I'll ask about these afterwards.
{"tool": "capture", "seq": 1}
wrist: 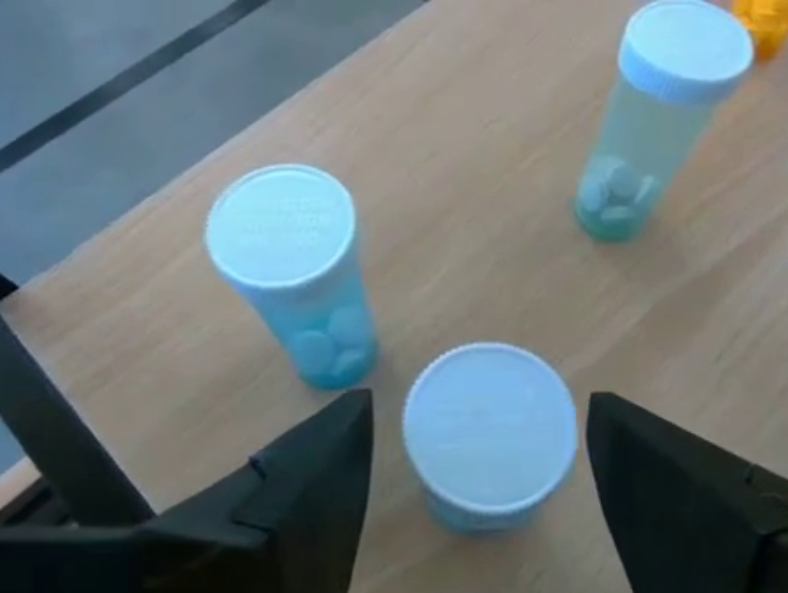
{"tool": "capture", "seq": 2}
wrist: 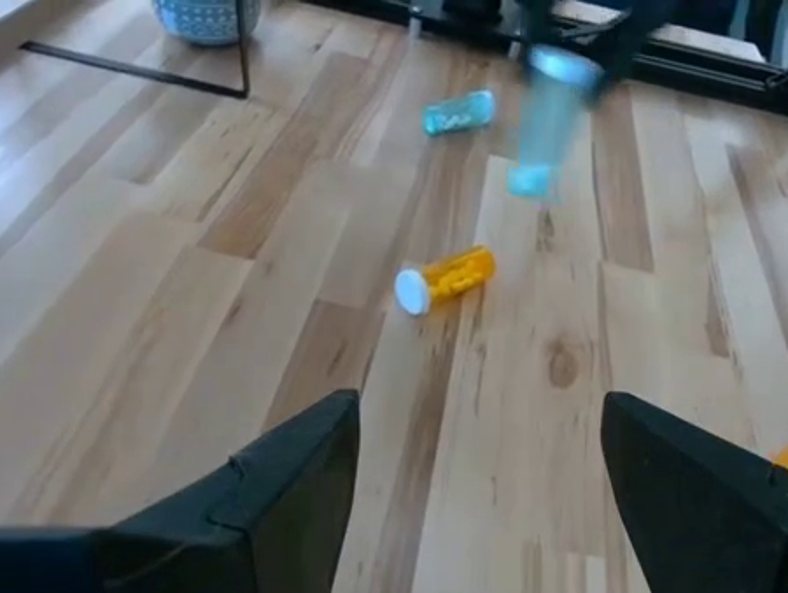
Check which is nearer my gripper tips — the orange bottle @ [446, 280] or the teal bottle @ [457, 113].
the orange bottle
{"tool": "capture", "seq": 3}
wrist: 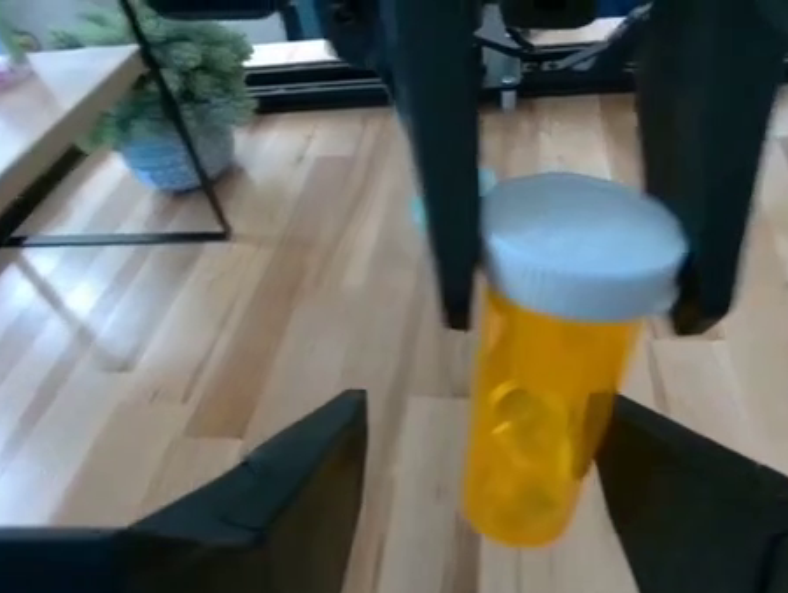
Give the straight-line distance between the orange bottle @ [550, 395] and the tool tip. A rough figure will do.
1 inch
